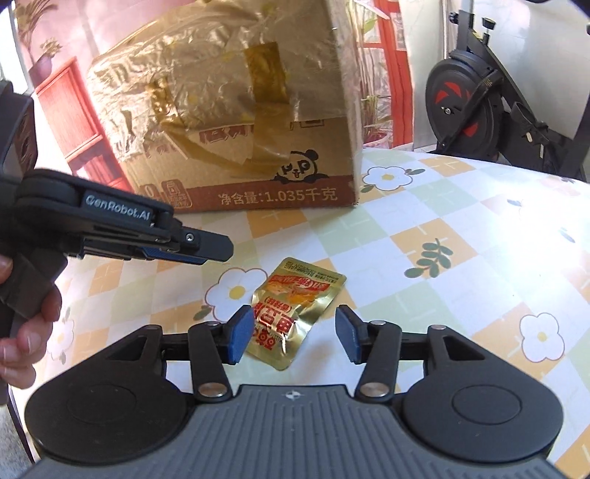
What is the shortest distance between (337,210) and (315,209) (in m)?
0.023

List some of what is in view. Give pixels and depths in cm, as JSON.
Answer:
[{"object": "exercise bike", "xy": [479, 111], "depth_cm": 77.7}, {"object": "red shelf", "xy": [74, 111], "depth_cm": 57.7}, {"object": "flowered tablecloth", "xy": [443, 228], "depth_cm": 21.5}, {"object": "large cardboard box", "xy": [240, 122], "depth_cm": 22.6}, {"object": "gold snack packet", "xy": [295, 306], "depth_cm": 18.4}]

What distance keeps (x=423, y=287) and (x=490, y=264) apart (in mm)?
63

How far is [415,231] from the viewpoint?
0.221m

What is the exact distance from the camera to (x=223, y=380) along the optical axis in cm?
6.0

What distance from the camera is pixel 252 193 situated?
284mm

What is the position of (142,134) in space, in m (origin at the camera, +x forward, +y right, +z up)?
(0.256, -0.166, 0.120)

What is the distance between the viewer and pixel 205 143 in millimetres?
250

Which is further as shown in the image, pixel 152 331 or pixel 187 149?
pixel 187 149

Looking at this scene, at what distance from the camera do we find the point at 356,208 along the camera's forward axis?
0.864 ft

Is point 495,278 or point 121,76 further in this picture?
point 121,76

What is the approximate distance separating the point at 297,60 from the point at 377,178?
167 mm

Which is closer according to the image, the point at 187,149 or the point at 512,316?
the point at 512,316

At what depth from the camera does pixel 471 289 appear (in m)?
0.164

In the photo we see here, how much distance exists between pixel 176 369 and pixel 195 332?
0.117 meters

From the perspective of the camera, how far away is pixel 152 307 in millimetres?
226

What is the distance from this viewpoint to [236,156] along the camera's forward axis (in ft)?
0.832

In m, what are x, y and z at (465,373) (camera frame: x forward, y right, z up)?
(0.054, 0.044, -0.034)
